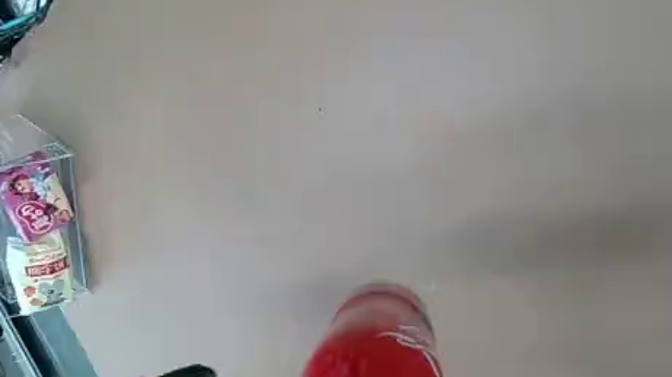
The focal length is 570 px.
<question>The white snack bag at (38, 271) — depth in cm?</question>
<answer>105.0 centimetres.</answer>
